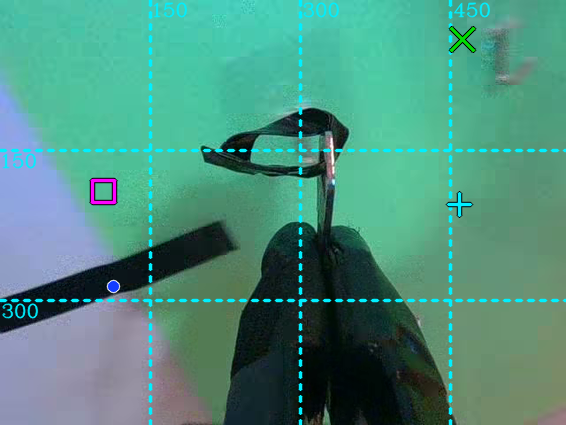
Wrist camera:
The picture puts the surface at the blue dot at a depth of 5.9 inches.
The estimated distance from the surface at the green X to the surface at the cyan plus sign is 2.8 inches.
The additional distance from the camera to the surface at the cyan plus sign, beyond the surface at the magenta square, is 1.5 inches.
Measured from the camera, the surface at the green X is 5.4 inches away.
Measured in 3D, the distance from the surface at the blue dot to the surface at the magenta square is 1.7 inches.
